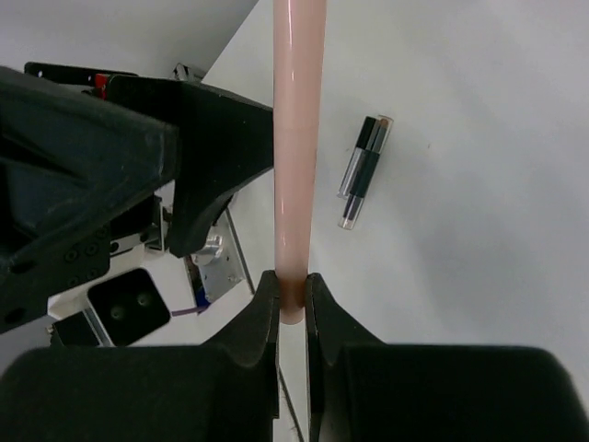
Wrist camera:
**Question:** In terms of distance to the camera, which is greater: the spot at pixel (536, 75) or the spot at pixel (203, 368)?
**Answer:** It's the spot at pixel (536, 75).

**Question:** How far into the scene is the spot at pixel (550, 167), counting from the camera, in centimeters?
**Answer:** Roughly 27.5 cm from the viewpoint.

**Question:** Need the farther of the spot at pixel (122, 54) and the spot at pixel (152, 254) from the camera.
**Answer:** The spot at pixel (122, 54), by depth.

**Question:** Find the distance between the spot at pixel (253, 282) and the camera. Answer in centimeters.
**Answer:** The camera is 48.7 cm from the spot at pixel (253, 282).

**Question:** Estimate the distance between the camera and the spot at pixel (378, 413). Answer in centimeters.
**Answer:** The spot at pixel (378, 413) sits about 3.9 cm away.

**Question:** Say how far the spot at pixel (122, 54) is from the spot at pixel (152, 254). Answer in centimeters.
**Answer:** approx 40.5 cm

